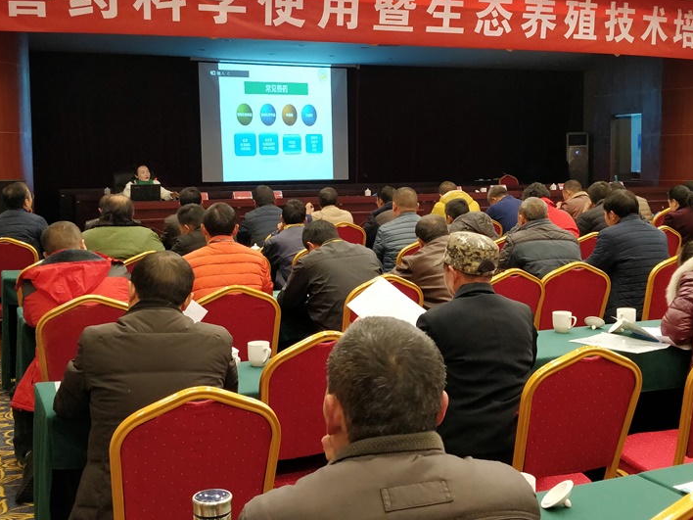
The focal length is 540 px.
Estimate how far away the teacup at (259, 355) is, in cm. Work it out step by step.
Endpoints: (259, 340), (259, 367)
Physical size ≈ 10.1 cm
Apparent size = 367 − 340 = 27 px
Distance from the camera = focal length × physical size ÷ apparent size = 540 × 10.1 ÷ 27 = 202.0 cm
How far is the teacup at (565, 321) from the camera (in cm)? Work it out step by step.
Endpoints: (552, 320), (576, 320)
Physical size ≈ 10.7 cm
Apparent size = 576 − 552 = 24 px
Distance from the camera = focal length × physical size ÷ apparent size = 540 × 10.7 ÷ 24 = 240.8 cm
